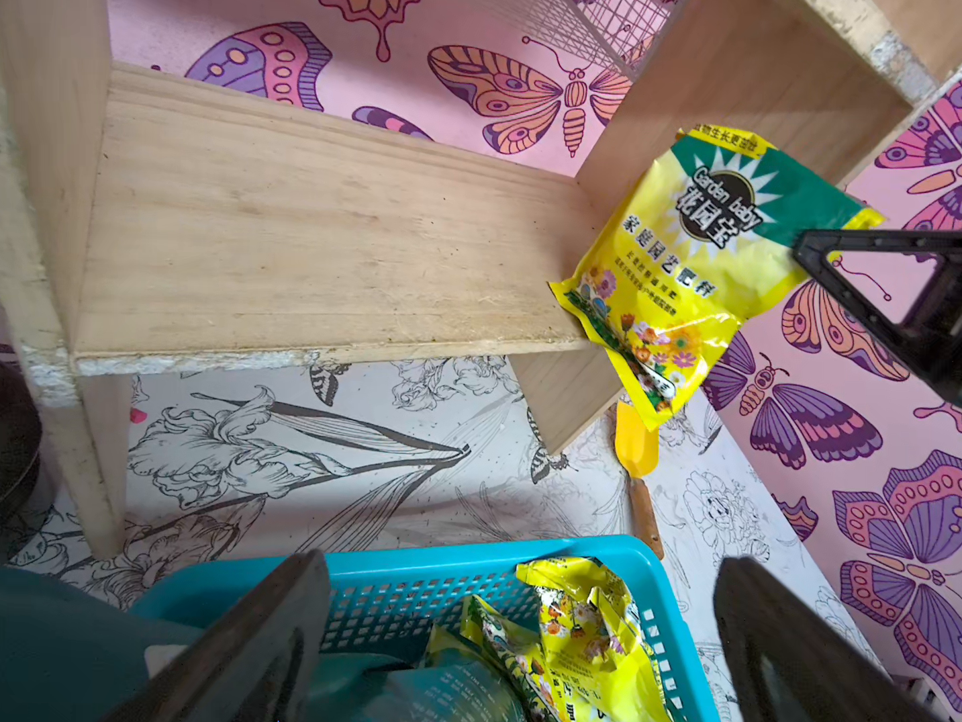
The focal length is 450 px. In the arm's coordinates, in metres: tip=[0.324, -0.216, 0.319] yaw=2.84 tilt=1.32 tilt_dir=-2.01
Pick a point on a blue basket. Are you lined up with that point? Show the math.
Blue basket: at (393, 591)
Spot straight below the gripper: (393, 679)
Offset right in the image ≈ 0.022 m
Offset up in the image ≈ 0.064 m
Image right, in the arm's axes = (cos(yaw), sin(yaw)) = (cos(2.84), sin(2.84)) = (-0.955, 0.297)
Image up, in the arm's axes = (-sin(yaw), cos(yaw)) = (-0.297, -0.955)
Move = offset right × image right + offset up × image up = 0.022 × (-0.955, 0.297) + 0.064 × (-0.297, -0.955) = (-0.040, -0.055) m
New position = tip + move = (0.324, -0.216) + (-0.040, -0.055) = (0.284, -0.271) m
Distance to move = √((-0.040)² + (-0.055)²) = 0.068 m
Lined up (within 0.02 m)? 0.068 ≥ 0.02, so no
